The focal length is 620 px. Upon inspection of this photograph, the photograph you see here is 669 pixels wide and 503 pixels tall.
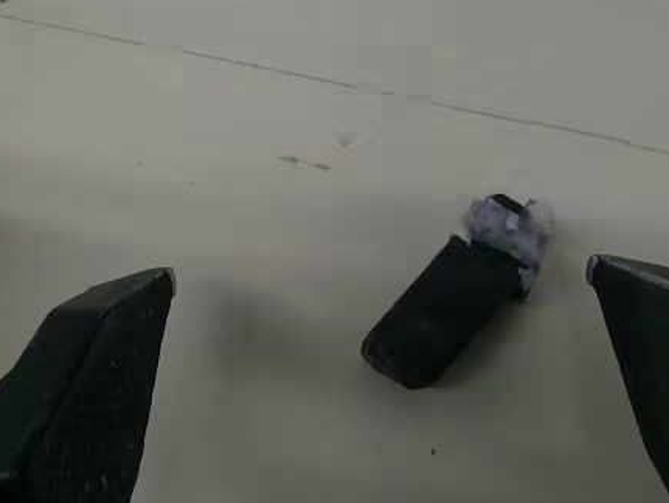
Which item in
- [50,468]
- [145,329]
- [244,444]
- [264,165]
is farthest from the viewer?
[264,165]

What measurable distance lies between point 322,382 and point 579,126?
0.084 metres

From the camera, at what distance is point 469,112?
0.144 metres

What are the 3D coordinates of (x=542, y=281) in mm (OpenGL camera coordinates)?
(42, -6, -125)

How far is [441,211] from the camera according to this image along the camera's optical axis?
13.3 cm

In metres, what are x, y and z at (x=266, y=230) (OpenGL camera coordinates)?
(-0.015, 0.005, -0.133)

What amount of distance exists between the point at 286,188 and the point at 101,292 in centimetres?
6.1

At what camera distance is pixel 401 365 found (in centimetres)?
11.6

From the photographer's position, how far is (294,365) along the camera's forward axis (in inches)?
4.74

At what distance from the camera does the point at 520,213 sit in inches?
4.83

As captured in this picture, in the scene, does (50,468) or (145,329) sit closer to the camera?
(50,468)

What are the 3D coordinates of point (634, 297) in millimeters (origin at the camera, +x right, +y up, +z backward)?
(44, -7, -91)

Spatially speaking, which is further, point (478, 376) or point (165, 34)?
point (165, 34)

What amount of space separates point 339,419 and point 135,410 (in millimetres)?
45

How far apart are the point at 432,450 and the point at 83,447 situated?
6.7cm

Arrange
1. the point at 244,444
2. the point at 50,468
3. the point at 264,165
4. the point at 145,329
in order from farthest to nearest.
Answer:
1. the point at 264,165
2. the point at 244,444
3. the point at 145,329
4. the point at 50,468

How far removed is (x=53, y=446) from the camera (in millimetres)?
61

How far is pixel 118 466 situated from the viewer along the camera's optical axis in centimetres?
7.6

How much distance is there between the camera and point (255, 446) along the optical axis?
0.112m

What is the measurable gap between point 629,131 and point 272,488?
4.35 inches

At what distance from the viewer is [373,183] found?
13.7 centimetres

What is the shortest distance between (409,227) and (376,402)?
0.123 feet

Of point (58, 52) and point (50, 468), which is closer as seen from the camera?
point (50, 468)
